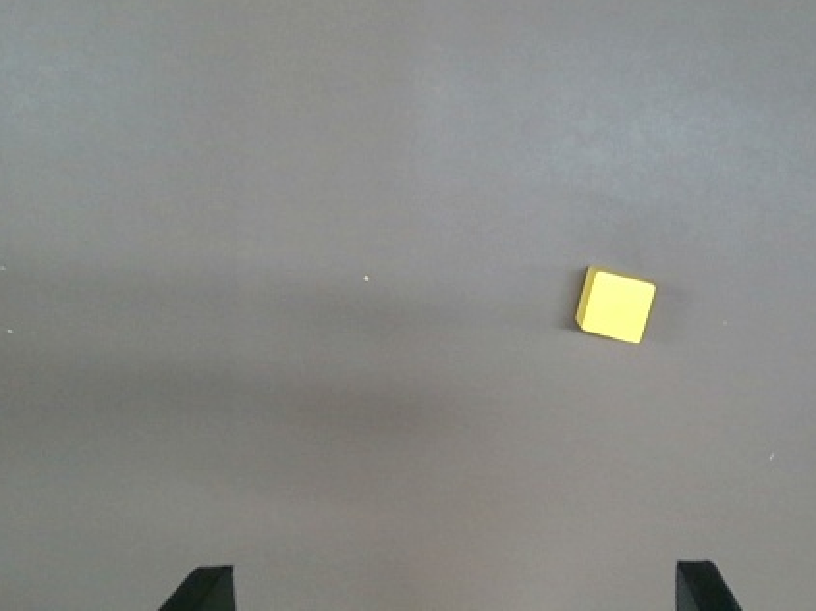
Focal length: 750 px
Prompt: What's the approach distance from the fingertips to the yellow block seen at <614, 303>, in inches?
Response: 17 inches

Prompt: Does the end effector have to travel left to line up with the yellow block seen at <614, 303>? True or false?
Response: false

